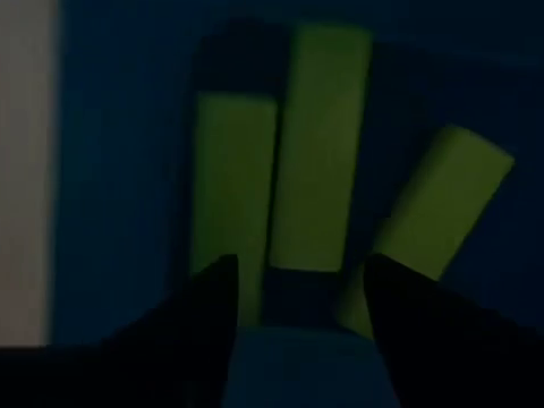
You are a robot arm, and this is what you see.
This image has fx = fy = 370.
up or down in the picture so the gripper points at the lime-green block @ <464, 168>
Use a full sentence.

To aim directly at the lime-green block @ <464, 168>, the end effector must shift, in its own camera frame, up.

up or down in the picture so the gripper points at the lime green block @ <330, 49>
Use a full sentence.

To aim directly at the lime green block @ <330, 49>, the end effector must shift, in its own camera frame, up.

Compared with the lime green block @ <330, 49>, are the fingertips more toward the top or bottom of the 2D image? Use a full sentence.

The fingertips are nearer the bottom of the 2D image than the lime green block @ <330, 49>.

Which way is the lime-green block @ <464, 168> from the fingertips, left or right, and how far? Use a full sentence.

Laterally, the lime-green block @ <464, 168> lies away from the gripper tips by 0.053 m to the right.

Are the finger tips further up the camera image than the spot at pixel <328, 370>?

Yes.

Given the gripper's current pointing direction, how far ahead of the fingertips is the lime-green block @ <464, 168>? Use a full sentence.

Along where the gripper points, the separation between its tips and the lime-green block @ <464, 168> is 0.017 m.

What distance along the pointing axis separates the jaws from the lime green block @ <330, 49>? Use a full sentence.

For the fingertips to be even with the lime green block @ <330, 49>, the arm must advance 0.023 m.

